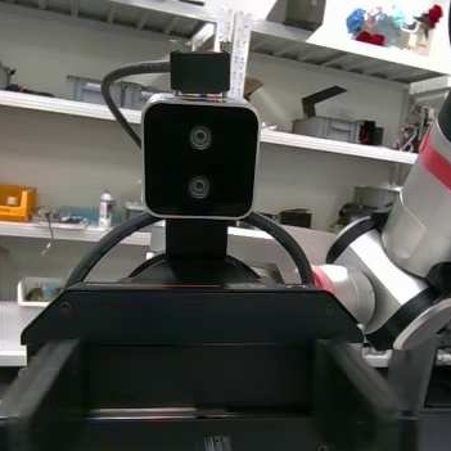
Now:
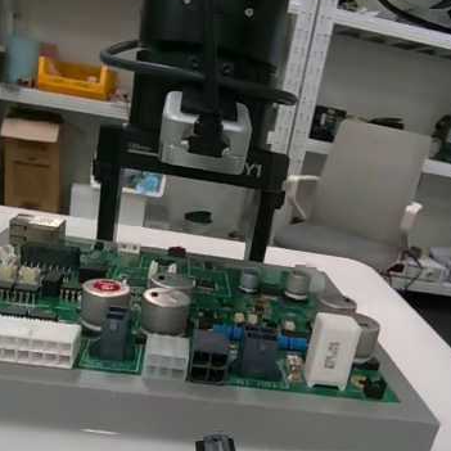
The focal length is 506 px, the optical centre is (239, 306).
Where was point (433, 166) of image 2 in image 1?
hidden
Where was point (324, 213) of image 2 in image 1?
hidden
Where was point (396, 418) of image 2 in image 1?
out of view
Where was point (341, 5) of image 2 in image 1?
hidden
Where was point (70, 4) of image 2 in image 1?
out of view
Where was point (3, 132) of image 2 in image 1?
out of view
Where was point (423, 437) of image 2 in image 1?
out of view
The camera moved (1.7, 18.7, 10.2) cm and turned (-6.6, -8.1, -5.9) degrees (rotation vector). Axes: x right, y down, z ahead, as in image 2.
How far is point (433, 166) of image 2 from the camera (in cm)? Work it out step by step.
Same point in image 1: hidden, so can't triangulate
Estimated depth: about 265.7 cm
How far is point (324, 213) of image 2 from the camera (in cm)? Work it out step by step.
Same point in image 1: hidden, so can't triangulate
Estimated depth: about 215.6 cm
